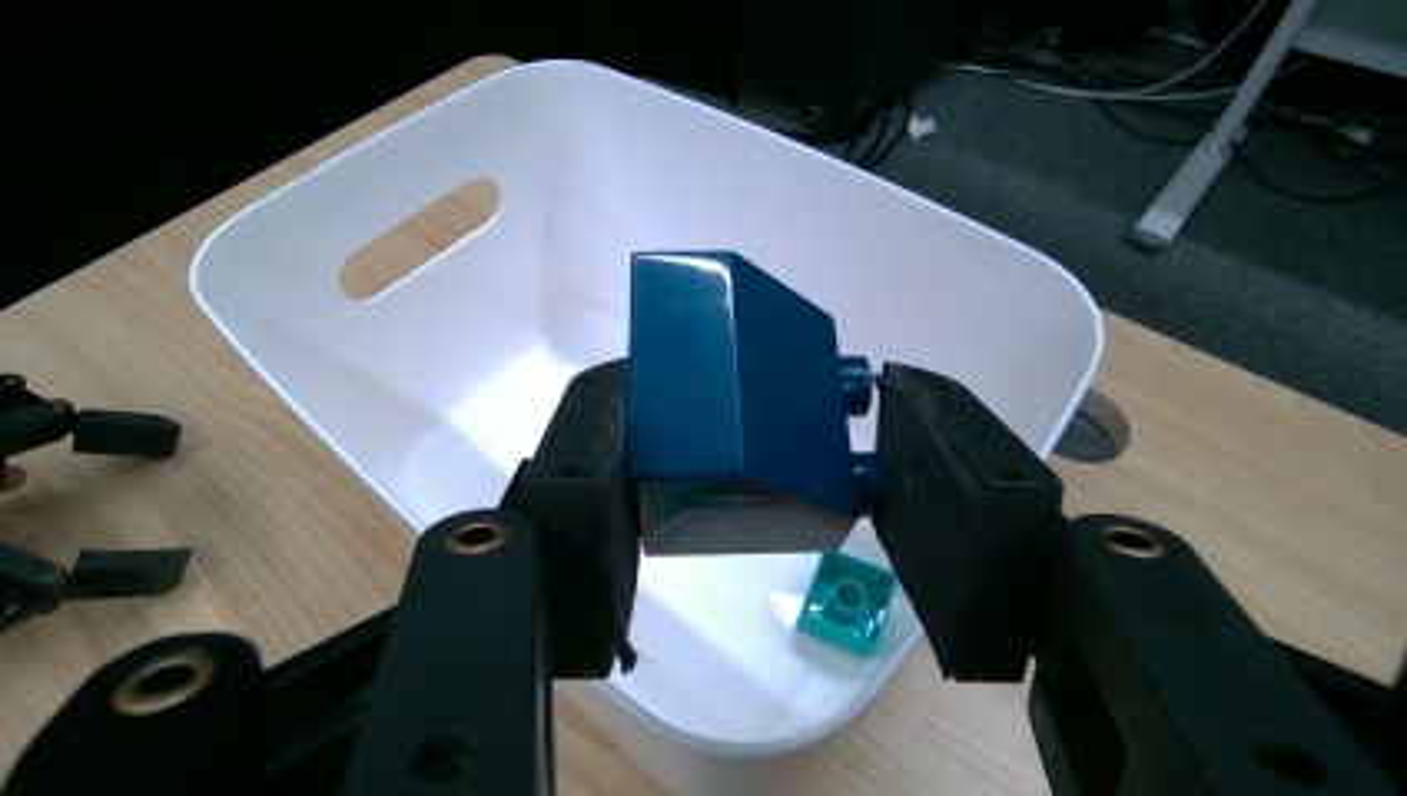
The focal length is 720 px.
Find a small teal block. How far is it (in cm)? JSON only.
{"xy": [841, 618], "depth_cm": 28.6}
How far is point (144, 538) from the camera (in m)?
0.34
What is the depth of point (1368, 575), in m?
0.31
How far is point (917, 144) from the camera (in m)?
1.63
